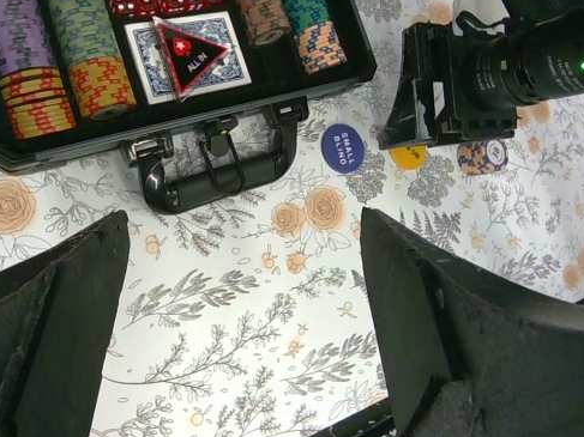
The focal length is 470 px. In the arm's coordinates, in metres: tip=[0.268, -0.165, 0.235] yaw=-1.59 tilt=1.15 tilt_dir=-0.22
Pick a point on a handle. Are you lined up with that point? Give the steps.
Handle: at (185, 194)
Spot straight below the gripper: (122, 255)
Error right in the picture ≈ 0.040 m
Error up in the picture ≈ 0.046 m
Picture right, in the arm's axes = (cos(yaw), sin(yaw)) = (cos(-1.59), sin(-1.59)) = (-0.019, -1.000)
Picture up, in the arm's axes = (-sin(yaw), cos(yaw)) = (1.000, -0.019)
Move = error right × picture right + error up × picture up = 0.040 × (-0.019, -1.000) + 0.046 × (1.000, -0.019) = (0.045, -0.041) m
New position = tip + move = (0.268, -0.165) + (0.045, -0.041) = (0.313, -0.206) m
Length of the move = √(0.045² + (-0.041)²) = 0.061 m
Lined up (within 0.02 m)? 0.061 ≥ 0.02, so no
